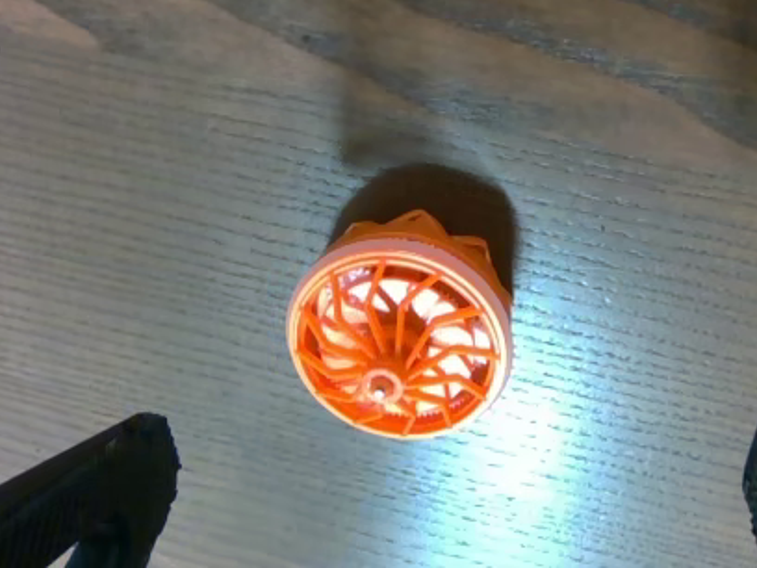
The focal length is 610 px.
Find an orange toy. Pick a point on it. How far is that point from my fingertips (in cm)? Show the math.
Where the fingertips would meet: pixel (444, 448), depth ≈ 9.5 cm
Orange toy: pixel (401, 299), depth ≈ 12.9 cm
Forward = object depth − fingertip depth = 12.9 − 9.5 = 3.4 cm
Right of the fingertips ≈ -0.9 cm
Down from the fingertips ≈ -2.0 cm
Straight-line distance = √(forward² + right² + down²) = √(3.4² + (-0.9)² + (-2.0)²) = 4.0 cm
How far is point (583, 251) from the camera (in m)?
0.145
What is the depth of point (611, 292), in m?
0.148
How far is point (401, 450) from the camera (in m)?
0.176
